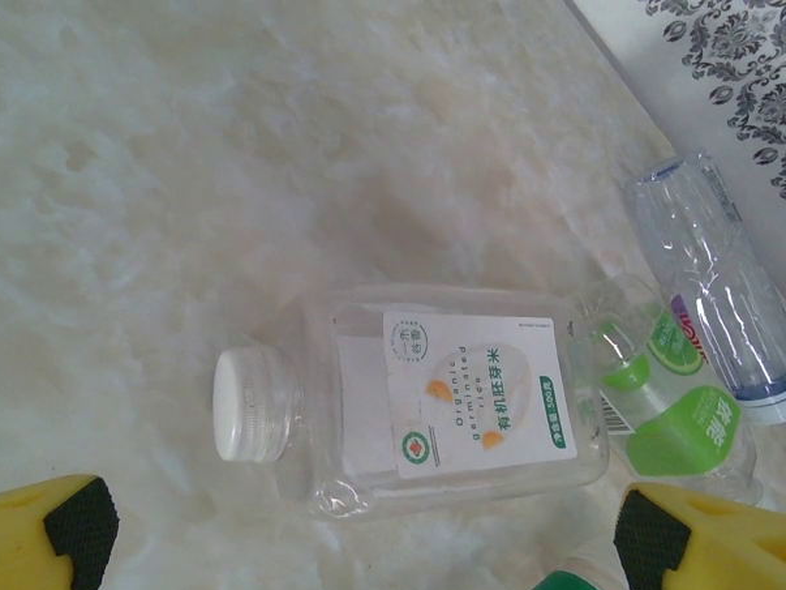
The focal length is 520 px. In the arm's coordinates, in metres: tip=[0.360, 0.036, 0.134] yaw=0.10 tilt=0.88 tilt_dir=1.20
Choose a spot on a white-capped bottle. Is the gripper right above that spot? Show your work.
White-capped bottle: at (422, 398)
Where the gripper would land: (209, 489)
Offset right in the picture ≈ 0.062 m
Offset up in the picture ≈ 0.033 m
Picture right, in the arm's axes = (cos(yaw), sin(yaw)) = (cos(0.10), sin(0.10)) = (0.995, 0.100)
Picture up, in the arm's axes = (-sin(yaw), cos(yaw)) = (-0.100, 0.995)
Move = offset right · picture right + offset up · picture up = 0.062 · (0.995, 0.100) + 0.033 · (-0.100, 0.995) = (0.058, 0.039) m
New position = tip + move = (0.360, 0.036) + (0.058, 0.039) = (0.418, 0.075) m
Length of the move = √(0.058² + 0.039²) = 0.070 m
Lined up (within 0.02 m)? 0.070 ≥ 0.02, so no
